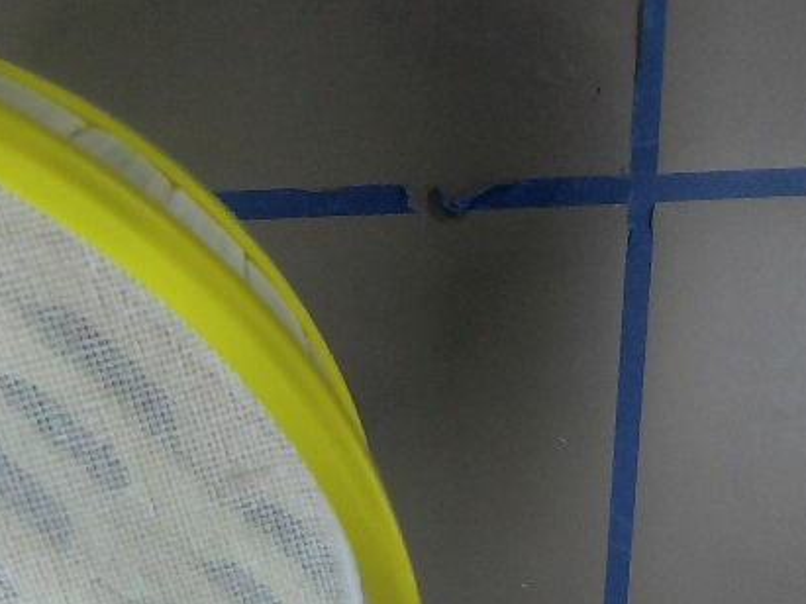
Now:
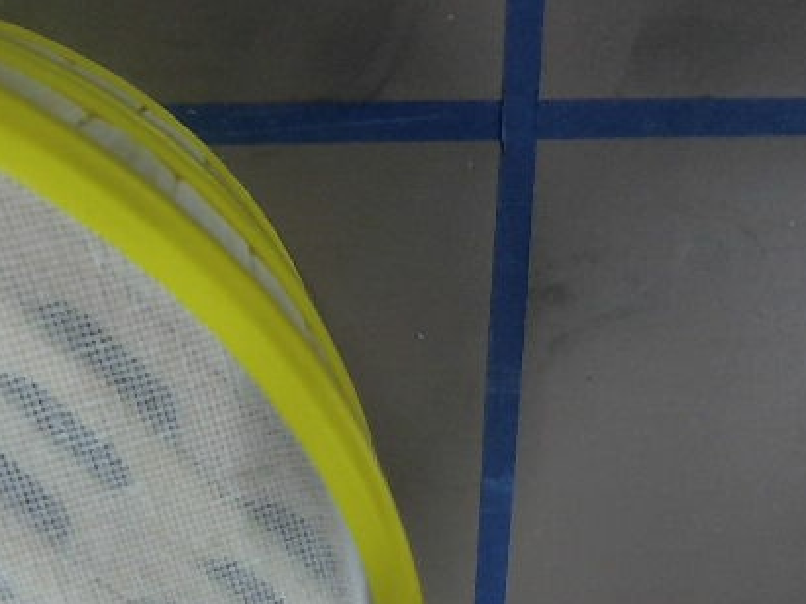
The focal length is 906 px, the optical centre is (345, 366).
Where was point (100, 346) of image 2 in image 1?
moved
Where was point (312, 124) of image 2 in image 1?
out of view
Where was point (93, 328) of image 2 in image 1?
moved
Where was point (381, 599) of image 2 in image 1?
moved
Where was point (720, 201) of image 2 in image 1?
hidden
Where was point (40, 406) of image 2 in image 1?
moved
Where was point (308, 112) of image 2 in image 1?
out of view
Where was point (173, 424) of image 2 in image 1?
moved
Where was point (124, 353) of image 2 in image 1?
moved
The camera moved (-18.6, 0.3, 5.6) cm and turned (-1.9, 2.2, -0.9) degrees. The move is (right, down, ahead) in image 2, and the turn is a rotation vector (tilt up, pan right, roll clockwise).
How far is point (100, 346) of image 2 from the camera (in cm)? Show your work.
Same point in image 1: it moved, so can't triangulate
Estimated depth: about 15.6 cm
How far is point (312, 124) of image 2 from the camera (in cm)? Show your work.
Same point in image 1: out of view, so can't triangulate
Estimated depth: about 22.7 cm
